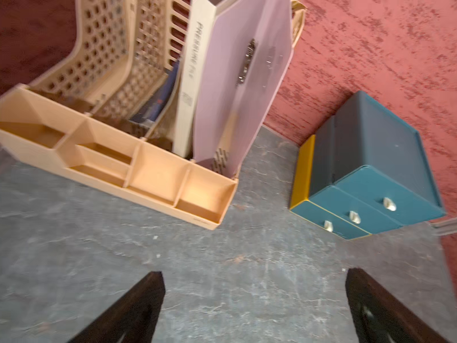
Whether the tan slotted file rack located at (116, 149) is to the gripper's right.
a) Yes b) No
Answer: b)
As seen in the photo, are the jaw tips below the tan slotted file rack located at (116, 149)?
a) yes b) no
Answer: a)
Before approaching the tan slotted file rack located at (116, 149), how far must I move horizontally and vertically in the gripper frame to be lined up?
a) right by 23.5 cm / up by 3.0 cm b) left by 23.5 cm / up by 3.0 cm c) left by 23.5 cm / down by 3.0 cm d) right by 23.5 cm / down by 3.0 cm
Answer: c)
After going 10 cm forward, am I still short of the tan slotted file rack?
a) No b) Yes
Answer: b)
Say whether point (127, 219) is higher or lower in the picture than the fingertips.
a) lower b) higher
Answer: b)
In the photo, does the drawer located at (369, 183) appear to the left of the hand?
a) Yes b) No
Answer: b)
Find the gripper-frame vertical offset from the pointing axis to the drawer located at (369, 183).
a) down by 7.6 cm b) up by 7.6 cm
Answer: a)
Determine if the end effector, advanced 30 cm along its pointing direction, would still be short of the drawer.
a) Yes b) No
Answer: b)
